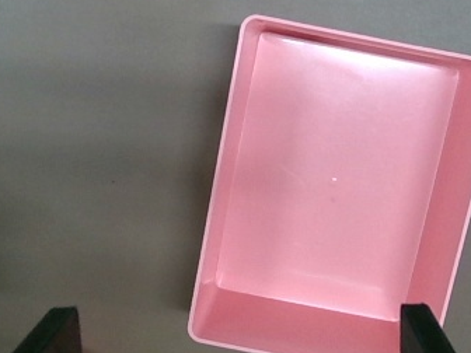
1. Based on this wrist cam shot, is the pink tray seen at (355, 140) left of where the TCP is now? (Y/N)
N.
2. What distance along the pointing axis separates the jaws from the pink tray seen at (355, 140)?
Approx. 43.0 cm.
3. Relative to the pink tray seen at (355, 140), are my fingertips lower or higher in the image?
Lower.
